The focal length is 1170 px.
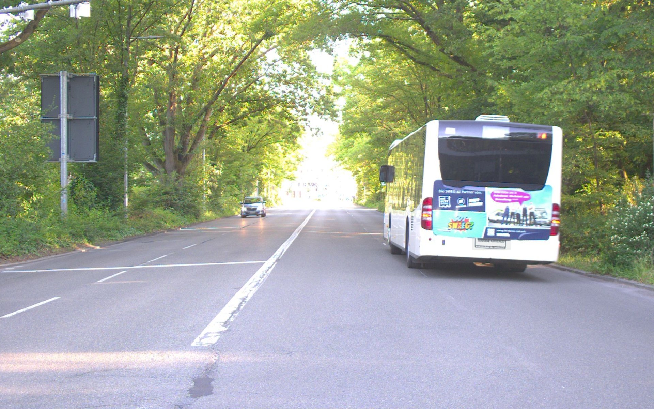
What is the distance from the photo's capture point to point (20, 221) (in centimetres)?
3062

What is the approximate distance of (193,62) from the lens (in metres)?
62.6

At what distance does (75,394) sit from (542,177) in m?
13.0

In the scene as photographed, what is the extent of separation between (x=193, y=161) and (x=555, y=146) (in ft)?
158

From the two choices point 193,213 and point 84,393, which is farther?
point 193,213

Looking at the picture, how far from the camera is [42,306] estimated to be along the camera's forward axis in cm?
1687

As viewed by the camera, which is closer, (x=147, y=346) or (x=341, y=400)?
(x=341, y=400)

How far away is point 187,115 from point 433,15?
25001 millimetres

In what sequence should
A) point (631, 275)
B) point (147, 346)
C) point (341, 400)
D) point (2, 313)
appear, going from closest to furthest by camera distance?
point (341, 400) < point (147, 346) < point (2, 313) < point (631, 275)

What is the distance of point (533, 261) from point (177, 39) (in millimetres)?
42976

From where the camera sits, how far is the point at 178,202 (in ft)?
211

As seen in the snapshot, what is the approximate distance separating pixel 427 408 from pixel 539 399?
3.34 ft

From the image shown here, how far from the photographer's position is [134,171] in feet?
153

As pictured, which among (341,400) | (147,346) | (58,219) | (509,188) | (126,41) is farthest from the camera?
(126,41)

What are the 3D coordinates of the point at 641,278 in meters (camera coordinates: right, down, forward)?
(5.77, 1.42, 21.26)

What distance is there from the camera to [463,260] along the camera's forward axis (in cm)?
2081

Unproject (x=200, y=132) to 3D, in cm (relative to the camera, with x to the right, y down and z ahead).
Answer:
(-726, -393, 6825)

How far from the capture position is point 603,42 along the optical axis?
2838 cm

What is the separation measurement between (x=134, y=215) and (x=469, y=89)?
14291 mm

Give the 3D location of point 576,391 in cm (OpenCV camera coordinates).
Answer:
(200, 151, 930)

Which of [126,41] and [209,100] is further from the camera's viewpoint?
[209,100]

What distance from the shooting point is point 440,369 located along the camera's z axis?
1030cm

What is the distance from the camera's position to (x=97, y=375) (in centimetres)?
1001
